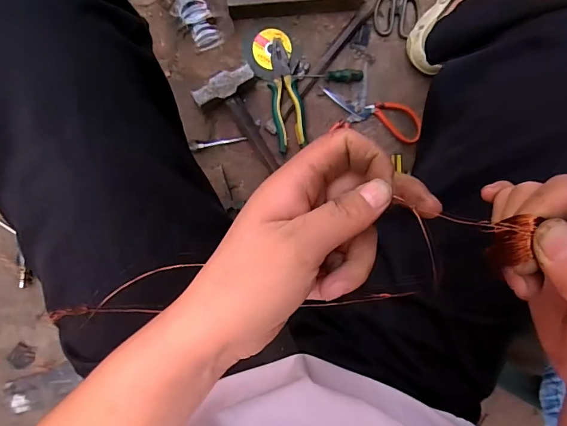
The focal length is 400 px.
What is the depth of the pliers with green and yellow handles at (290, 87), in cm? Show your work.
Opposite edges: (270, 45), (286, 154)
True size ~ 18.6 cm
Apparent size = sqrt((286 - 270)**2 + (154 - 45)**2) = 110 px
Distance from the camera = focal length * true size / apparent size = 400 * 18.6 / 110 = 67.6 cm
